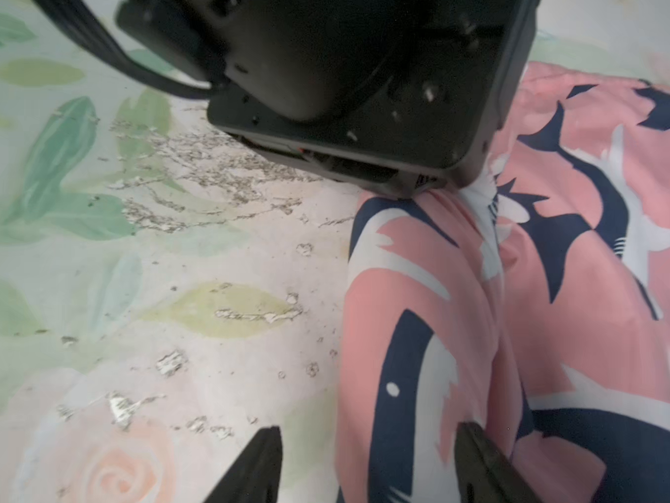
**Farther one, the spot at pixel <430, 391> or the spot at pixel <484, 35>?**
spot at pixel <430, 391>

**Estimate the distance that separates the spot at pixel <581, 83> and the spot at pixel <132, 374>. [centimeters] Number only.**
30

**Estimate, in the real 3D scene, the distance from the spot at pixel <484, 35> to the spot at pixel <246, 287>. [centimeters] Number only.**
14

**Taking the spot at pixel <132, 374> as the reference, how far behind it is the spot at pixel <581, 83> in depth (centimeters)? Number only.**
5

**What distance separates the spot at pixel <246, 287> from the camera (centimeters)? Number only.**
17

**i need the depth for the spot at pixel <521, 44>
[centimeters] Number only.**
8

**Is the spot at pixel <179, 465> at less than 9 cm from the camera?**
No.

